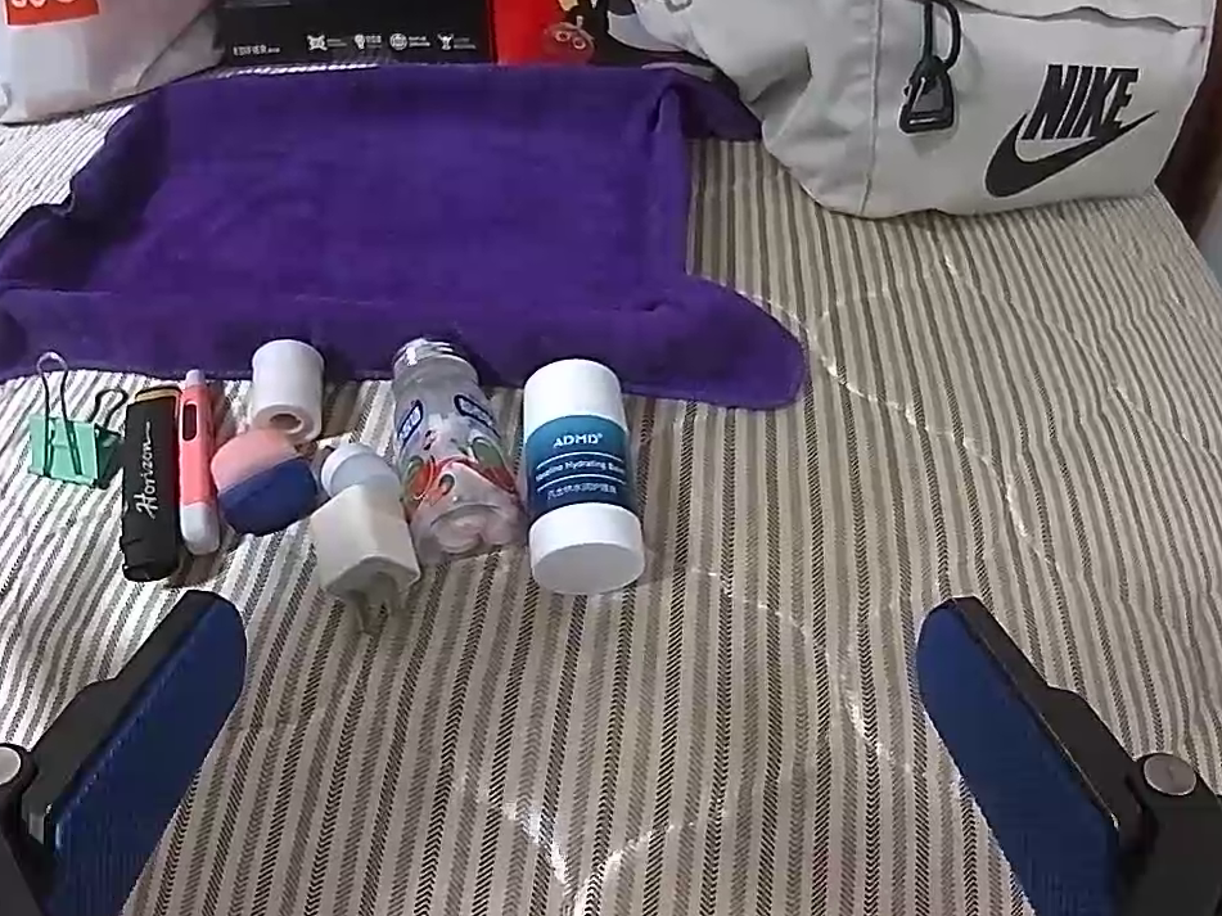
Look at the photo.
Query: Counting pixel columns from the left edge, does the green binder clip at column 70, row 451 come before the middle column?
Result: Yes
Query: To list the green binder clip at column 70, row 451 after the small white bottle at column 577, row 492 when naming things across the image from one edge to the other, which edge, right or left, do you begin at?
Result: Right
